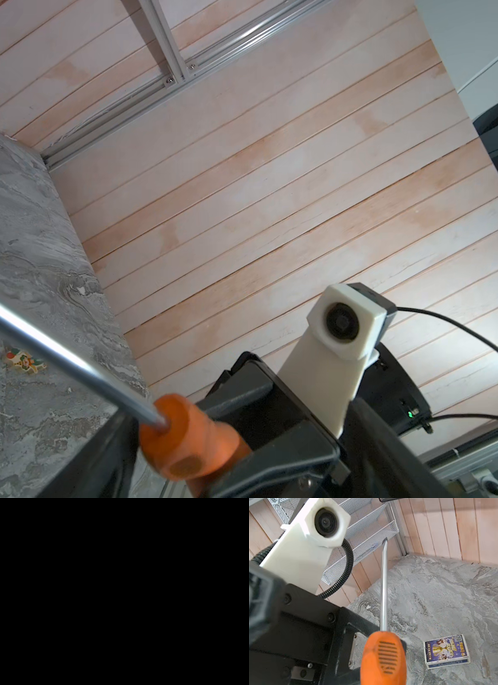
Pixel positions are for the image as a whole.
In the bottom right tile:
Q: The screwdriver near 382,671 is how far from the camera (metres)? Answer in a sentence.
A: Measured from the camera, the screwdriver near 382,671 is 0.086 metres away.
Q: Depth reading at the small printed box near 447,651 (metres)? Answer in a sentence.
A: The distance from the camera to the small printed box near 447,651 is 0.413 metres.
Q: What's the overall length of the small printed box near 447,651 (metres)? Answer in a sentence.
A: The maximum extent of the small printed box near 447,651 is roughly 0.087 metres.
Q: The small printed box near 447,651 — how wide is it in reality (metres)? Answer in a sentence.
A: The width of the small printed box near 447,651 is 0.060 metres.
